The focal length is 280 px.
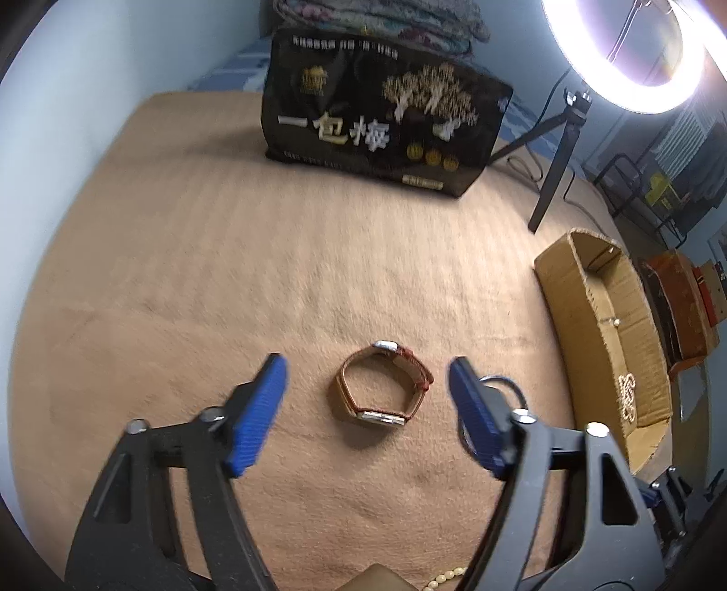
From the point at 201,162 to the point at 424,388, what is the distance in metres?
0.31

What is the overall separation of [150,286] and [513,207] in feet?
1.39

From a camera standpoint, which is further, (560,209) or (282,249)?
(560,209)

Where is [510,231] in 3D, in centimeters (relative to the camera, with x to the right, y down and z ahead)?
(17.7, -6.7, 30.5)

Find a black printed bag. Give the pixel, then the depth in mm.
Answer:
(386, 123), 240 mm

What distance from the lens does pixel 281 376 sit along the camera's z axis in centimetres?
10.7

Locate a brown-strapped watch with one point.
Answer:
[384,391]

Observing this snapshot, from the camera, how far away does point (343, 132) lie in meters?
0.25

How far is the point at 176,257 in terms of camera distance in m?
0.19

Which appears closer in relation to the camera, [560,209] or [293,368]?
[293,368]

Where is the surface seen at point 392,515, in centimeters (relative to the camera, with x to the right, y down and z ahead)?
(1.9, 15.5, 14.2)

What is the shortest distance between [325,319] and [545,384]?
0.687ft

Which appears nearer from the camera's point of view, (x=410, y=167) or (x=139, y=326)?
(x=139, y=326)

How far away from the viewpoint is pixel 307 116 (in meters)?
0.23

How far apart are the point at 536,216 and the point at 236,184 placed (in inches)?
14.44

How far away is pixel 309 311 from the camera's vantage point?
202mm

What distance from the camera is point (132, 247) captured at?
18.6cm

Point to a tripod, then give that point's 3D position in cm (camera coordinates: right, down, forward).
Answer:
(559, 159), at (25.0, -16.3, 26.7)

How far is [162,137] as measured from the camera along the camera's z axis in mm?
257

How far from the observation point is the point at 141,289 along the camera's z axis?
0.17 meters
